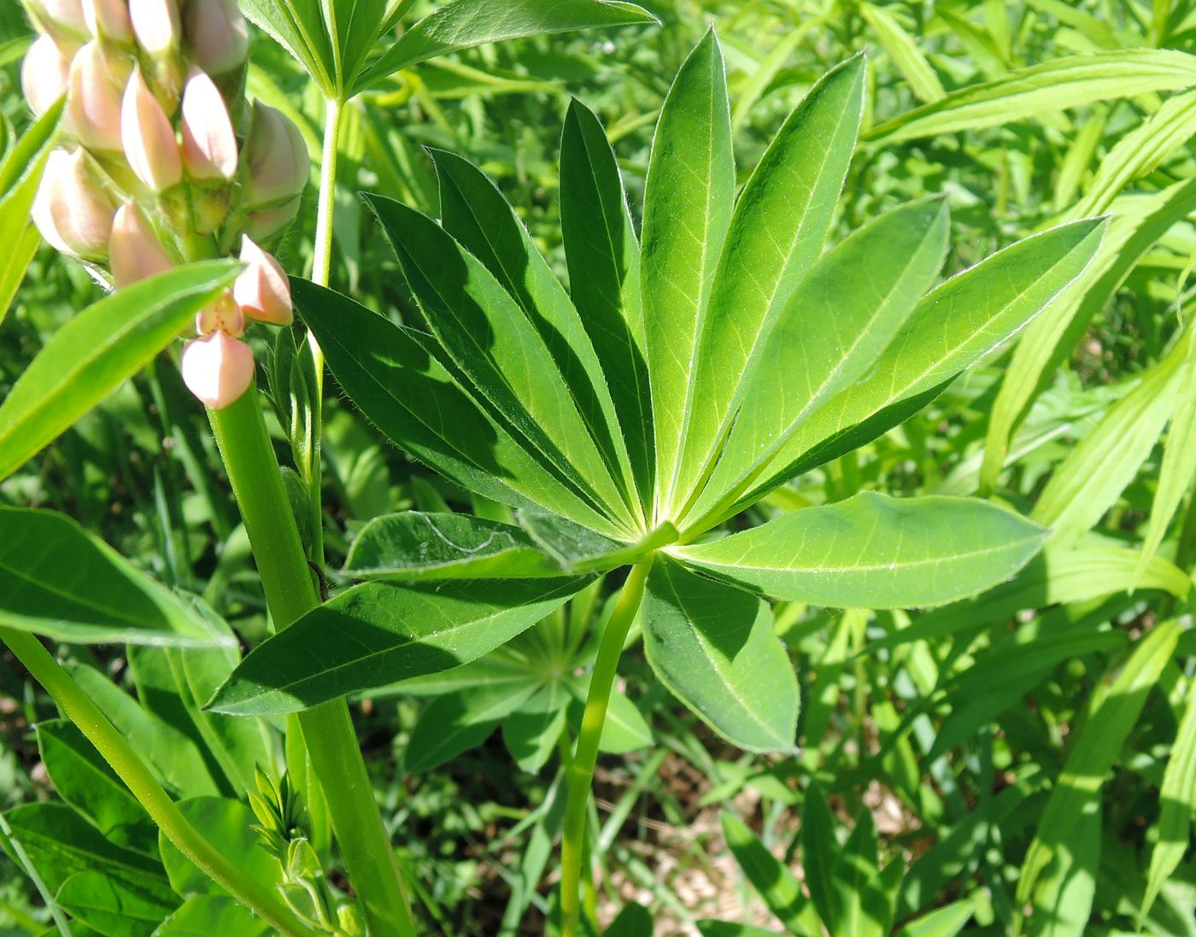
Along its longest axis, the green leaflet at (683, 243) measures 7.2 cm.
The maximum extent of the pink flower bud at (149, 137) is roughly 1.4 cm.
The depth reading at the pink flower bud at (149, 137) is 18.9 cm.
